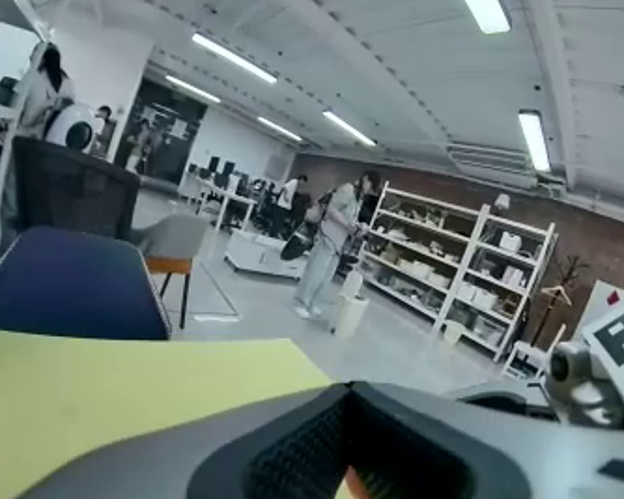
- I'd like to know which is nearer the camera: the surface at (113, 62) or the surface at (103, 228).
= surface at (103, 228)
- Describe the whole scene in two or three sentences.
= A dark gripper is at the bottom of the view, next to a yellow surface, with a dark blue chair on the left. Beyond it, a person stands in front of white shelves filled with various items, and other people are further back and at the left. Long bright lights hang under a white ceiling, and the far wall is brownish.
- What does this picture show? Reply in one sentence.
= It shows a tilted view from a gripper's camera of a bright indoor workspace with several people, chairs and white storage shelves.
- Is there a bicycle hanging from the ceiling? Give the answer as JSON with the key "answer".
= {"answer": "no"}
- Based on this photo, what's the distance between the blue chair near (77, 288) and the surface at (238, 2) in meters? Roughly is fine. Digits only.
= 3.5
